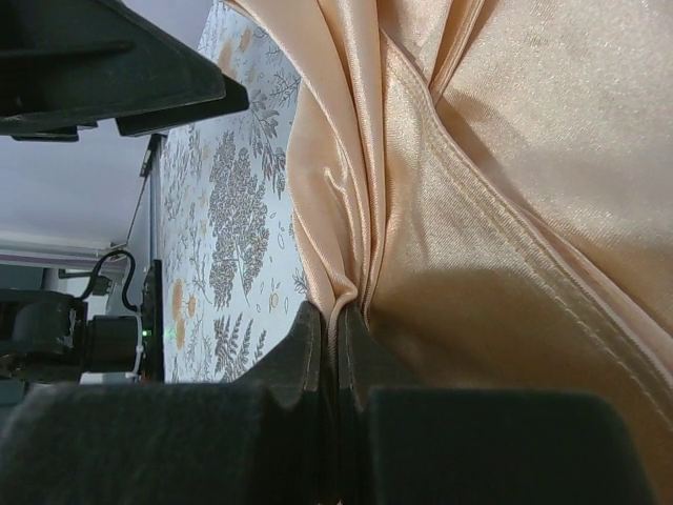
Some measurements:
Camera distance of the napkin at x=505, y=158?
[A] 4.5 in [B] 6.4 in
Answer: A
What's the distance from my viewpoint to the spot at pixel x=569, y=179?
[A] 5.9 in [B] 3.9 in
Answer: B
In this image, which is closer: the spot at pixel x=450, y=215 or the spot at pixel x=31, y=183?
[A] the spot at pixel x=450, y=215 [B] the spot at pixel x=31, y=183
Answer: A
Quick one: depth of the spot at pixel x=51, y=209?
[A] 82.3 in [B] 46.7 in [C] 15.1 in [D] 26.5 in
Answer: D
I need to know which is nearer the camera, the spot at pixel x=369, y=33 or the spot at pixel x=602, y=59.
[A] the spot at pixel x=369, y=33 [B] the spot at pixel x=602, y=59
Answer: B
